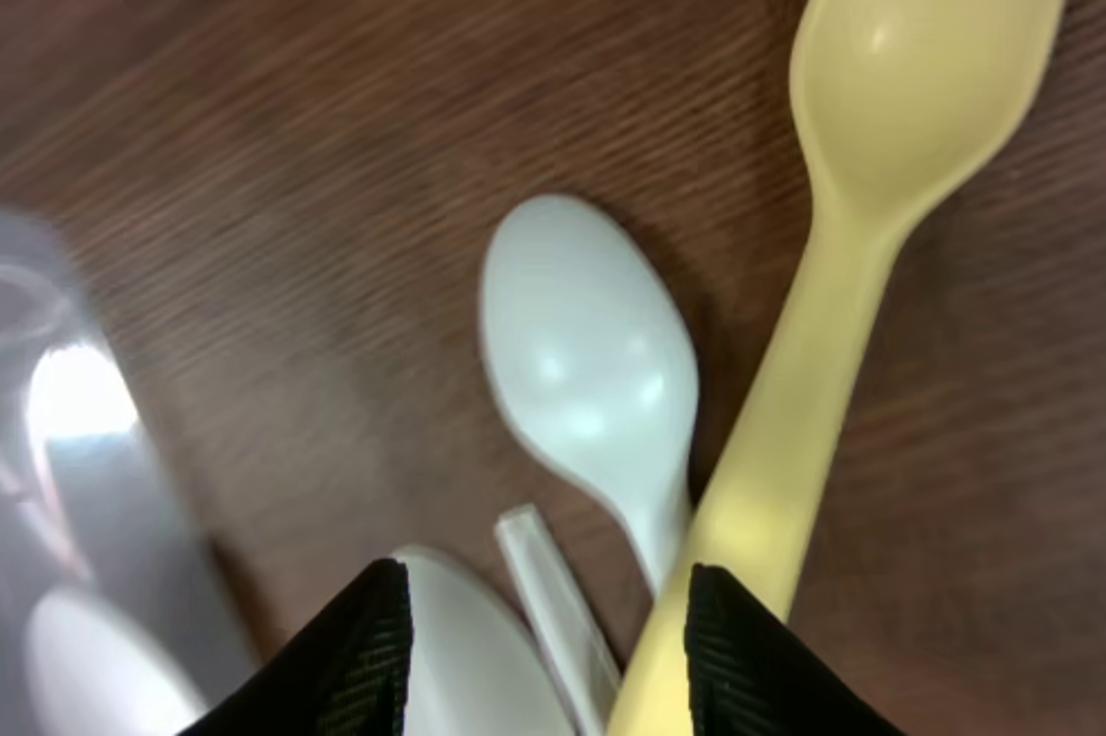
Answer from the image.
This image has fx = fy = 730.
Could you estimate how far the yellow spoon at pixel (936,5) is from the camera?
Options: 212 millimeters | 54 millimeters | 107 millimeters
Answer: 107 millimeters
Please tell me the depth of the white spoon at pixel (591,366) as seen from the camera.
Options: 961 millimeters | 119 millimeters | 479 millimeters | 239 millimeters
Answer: 119 millimeters
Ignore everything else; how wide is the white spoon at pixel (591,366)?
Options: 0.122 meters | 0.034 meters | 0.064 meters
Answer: 0.034 meters
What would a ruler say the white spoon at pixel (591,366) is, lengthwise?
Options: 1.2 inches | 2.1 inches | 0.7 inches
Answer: 2.1 inches
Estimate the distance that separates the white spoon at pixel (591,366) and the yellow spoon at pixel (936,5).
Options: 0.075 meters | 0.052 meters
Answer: 0.075 meters
